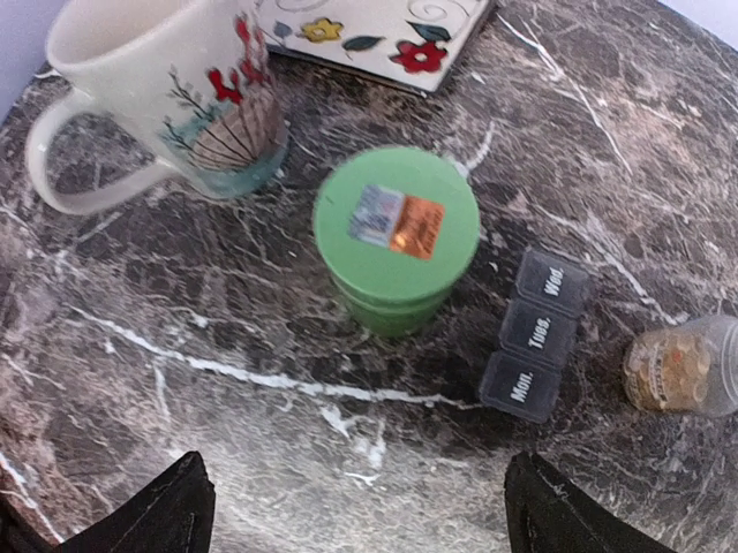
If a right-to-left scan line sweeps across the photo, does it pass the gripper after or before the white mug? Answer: before
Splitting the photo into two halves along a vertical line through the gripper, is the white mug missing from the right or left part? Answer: right
